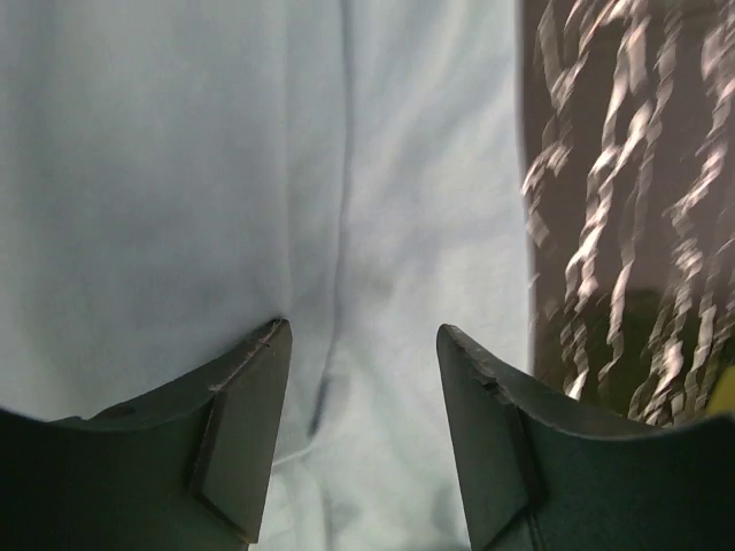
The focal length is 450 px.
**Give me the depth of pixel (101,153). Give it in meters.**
0.121 m

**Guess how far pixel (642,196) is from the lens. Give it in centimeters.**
27.4 cm

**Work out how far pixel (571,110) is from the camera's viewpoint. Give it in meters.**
0.221 m

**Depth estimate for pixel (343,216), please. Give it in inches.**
6.5 in

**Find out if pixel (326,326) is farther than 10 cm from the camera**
Yep

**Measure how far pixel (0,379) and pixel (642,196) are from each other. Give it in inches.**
12.6 in

